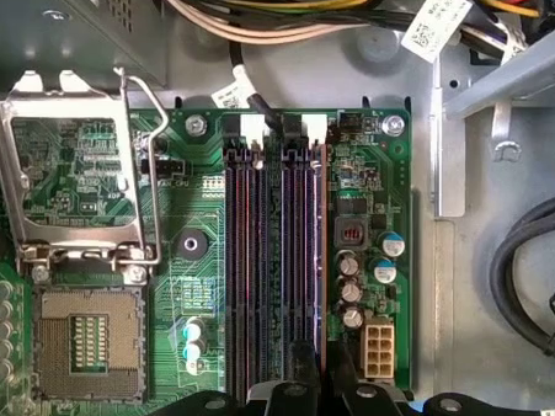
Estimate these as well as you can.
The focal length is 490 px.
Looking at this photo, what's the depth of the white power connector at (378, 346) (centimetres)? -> 16.7
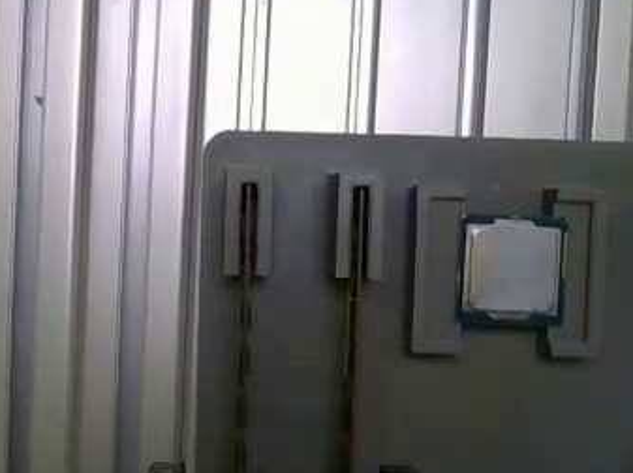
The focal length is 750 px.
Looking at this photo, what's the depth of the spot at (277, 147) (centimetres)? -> 25.9
